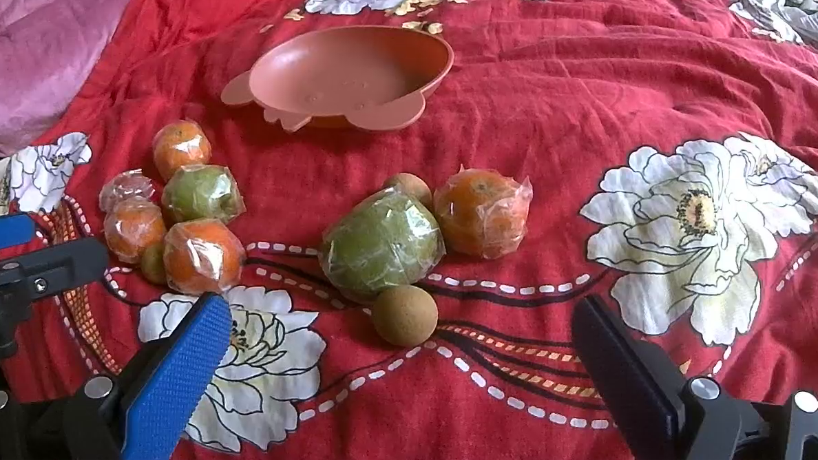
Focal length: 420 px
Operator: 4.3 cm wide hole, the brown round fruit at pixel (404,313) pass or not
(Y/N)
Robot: Y
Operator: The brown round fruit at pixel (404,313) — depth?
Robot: The range from the camera to the brown round fruit at pixel (404,313) is 158 mm.
